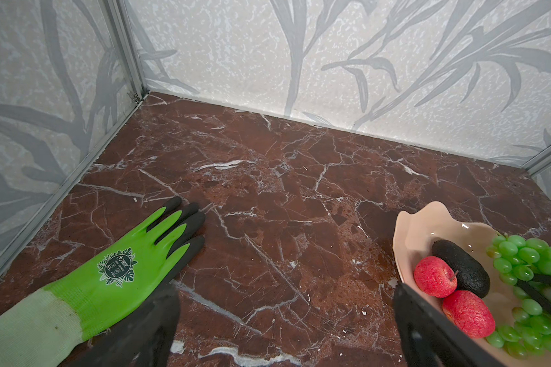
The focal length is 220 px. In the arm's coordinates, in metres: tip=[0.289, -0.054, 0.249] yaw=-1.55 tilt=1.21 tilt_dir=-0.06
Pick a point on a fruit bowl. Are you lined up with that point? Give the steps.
Fruit bowl: at (429, 225)
Going straight down, the gripper lands at: (241, 355)
Offset right in the image: about 0.323 m
Offset up in the image: about 0.176 m
Image right, in the arm's axes = (cos(yaw), sin(yaw)) = (cos(-1.55), sin(-1.55)) = (0.021, -1.000)
Image up, in the arm's axes = (-sin(yaw), cos(yaw)) = (1.000, 0.021)
Move = offset right * image right + offset up * image up = 0.323 * (0.021, -1.000) + 0.176 * (1.000, 0.021) = (0.183, -0.319) m
Target = tip + move = (0.289, -0.054) + (0.183, -0.319) = (0.472, -0.373) m
Distance to move = sqrt(0.183^2 + (-0.319)^2) = 0.368 m
Lined up (within 0.02 m)? 0.368 >= 0.02, so no
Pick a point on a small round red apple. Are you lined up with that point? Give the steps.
Small round red apple: at (433, 273)
Going straight down, the gripper lands at: (241, 355)
Offset right in the image: about 0.279 m
Offset up in the image: about 0.089 m
Image right, in the arm's axes = (cos(yaw), sin(yaw)) = (cos(-1.55), sin(-1.55)) = (0.021, -1.000)
Image up, in the arm's axes = (-sin(yaw), cos(yaw)) = (1.000, 0.021)
Move = offset right * image right + offset up * image up = 0.279 * (0.021, -1.000) + 0.089 * (1.000, 0.021) = (0.095, -0.277) m
Target = tip + move = (0.289, -0.054) + (0.095, -0.277) = (0.384, -0.331) m
Distance to move = sqrt(0.095^2 + (-0.277)^2) = 0.293 m
Lined up (within 0.02 m)? 0.293 >= 0.02, so no
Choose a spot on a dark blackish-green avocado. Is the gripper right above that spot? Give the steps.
Dark blackish-green avocado: at (472, 277)
Going straight down, the gripper lands at: (241, 355)
Offset right in the image: about 0.342 m
Offset up in the image: about 0.086 m
Image right, in the arm's axes = (cos(yaw), sin(yaw)) = (cos(-1.55), sin(-1.55)) = (0.021, -1.000)
Image up, in the arm's axes = (-sin(yaw), cos(yaw)) = (1.000, 0.021)
Move = offset right * image right + offset up * image up = 0.342 * (0.021, -1.000) + 0.086 * (1.000, 0.021) = (0.093, -0.340) m
Target = tip + move = (0.289, -0.054) + (0.093, -0.340) = (0.382, -0.394) m
Distance to move = sqrt(0.093^2 + (-0.340)^2) = 0.352 m
Lined up (within 0.02 m)? 0.352 >= 0.02, so no
